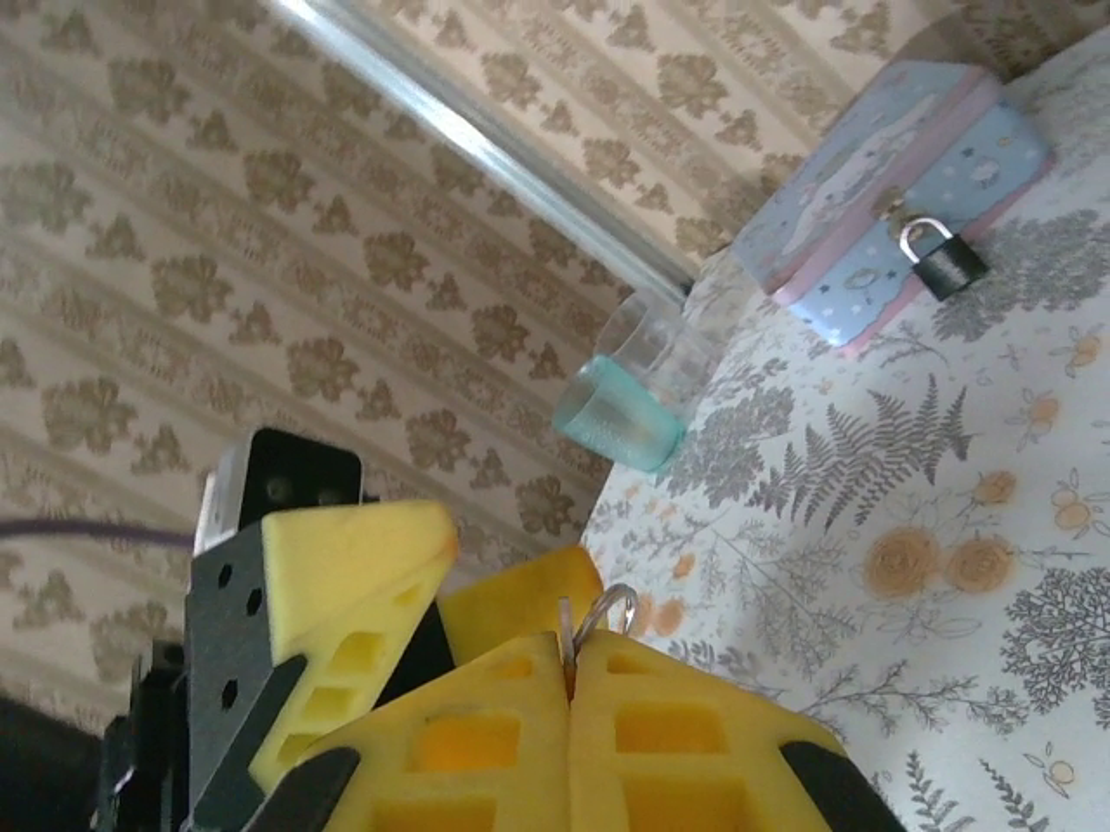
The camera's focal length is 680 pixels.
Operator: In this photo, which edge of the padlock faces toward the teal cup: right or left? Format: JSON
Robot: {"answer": "left"}
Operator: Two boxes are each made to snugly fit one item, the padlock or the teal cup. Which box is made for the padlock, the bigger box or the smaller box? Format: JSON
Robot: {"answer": "the smaller box"}
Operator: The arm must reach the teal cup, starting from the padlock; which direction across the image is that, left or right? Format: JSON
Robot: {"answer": "left"}
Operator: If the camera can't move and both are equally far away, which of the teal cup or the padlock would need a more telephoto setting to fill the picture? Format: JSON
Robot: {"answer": "the padlock"}
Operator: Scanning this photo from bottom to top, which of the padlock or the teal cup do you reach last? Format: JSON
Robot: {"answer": "the padlock"}
